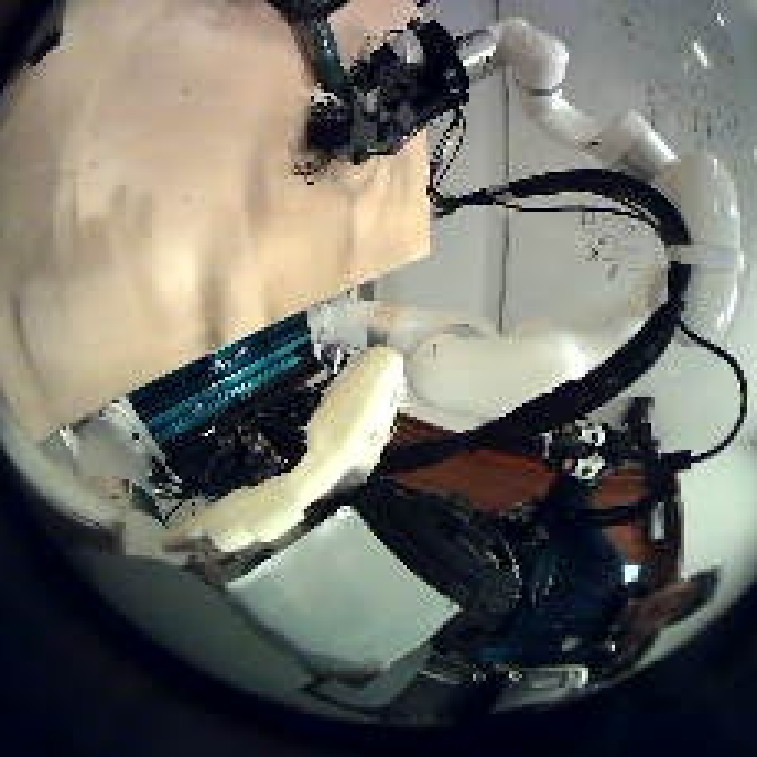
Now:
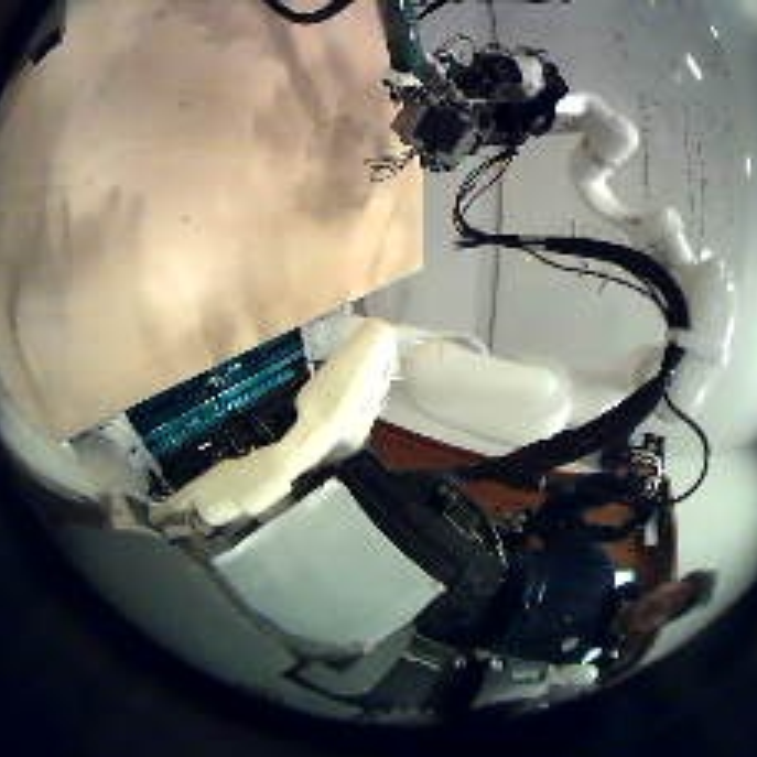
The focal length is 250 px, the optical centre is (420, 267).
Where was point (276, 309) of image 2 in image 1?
[280, 293]
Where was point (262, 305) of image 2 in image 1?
[267, 290]
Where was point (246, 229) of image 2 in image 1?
[248, 212]
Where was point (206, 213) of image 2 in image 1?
[207, 196]
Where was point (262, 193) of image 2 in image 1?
[264, 176]
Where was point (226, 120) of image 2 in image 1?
[226, 104]
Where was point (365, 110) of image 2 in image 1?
hidden
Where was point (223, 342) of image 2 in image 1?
[226, 326]
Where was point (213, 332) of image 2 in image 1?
[216, 316]
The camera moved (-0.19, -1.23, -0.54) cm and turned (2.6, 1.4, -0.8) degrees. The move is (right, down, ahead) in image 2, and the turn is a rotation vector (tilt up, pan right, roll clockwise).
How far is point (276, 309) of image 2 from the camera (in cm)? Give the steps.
Match in image 1: (280, 293)
Lens distortion: too large to triangulate
Depth by eye: about 34.0 cm
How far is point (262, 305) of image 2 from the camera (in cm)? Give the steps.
Match in image 1: (267, 290)
Lens distortion: too large to triangulate
Depth by eye: about 31.8 cm
